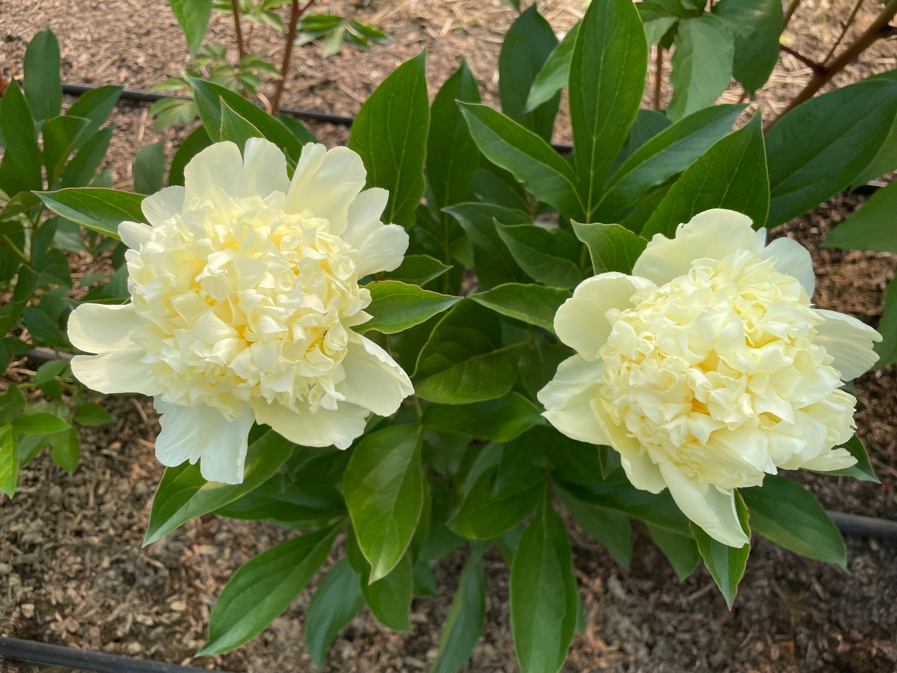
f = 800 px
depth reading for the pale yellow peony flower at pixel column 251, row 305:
322 mm
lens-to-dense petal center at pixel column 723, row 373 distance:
329 mm
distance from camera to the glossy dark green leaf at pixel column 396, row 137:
430 mm
